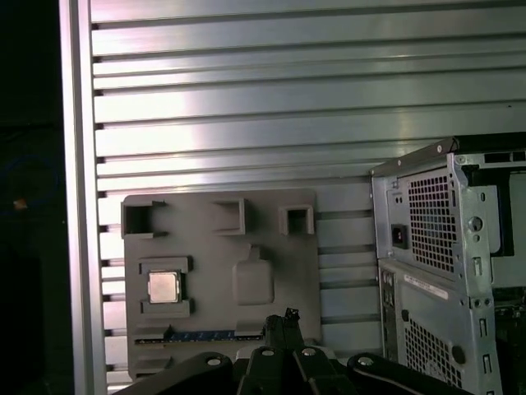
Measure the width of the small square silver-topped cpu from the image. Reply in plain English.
Something like 0.035 meters.

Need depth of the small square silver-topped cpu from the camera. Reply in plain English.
It's about 0.355 meters away.

